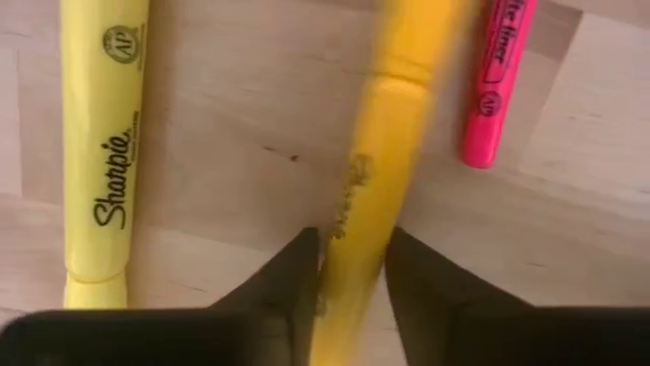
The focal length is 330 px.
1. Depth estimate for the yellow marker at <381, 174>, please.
8.0 centimeters
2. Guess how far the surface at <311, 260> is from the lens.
8.2 centimeters
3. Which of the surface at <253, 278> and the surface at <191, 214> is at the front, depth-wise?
the surface at <253, 278>
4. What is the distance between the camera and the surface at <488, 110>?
8.6 centimeters
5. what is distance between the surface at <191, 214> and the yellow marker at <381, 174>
5.9 centimeters
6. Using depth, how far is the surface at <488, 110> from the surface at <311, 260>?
6.0 centimeters
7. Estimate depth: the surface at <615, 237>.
10.2 centimeters
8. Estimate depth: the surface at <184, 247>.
10.4 centimeters
